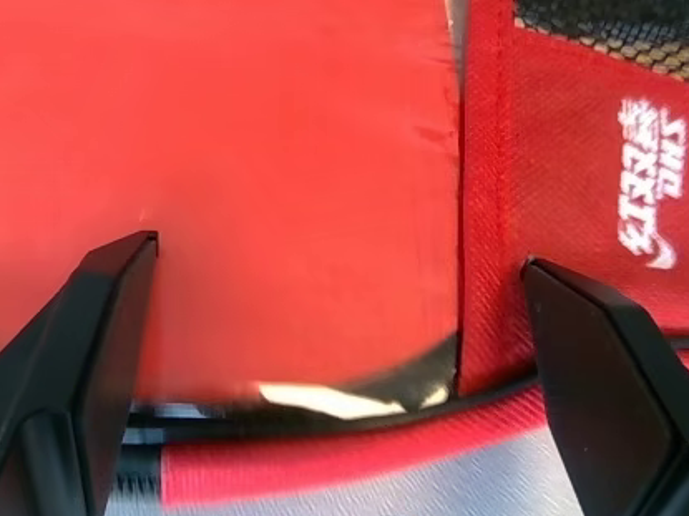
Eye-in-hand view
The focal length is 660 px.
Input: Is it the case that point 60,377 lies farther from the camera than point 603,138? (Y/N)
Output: N
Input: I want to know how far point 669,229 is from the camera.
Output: 14.5 cm
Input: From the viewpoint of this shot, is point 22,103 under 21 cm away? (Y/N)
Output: Y
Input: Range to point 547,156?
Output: 14.6 cm
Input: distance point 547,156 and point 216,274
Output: 7.5 cm
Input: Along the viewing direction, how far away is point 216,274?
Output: 12.9 cm
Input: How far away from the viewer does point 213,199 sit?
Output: 13.4 cm
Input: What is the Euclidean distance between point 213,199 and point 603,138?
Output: 8.6 cm
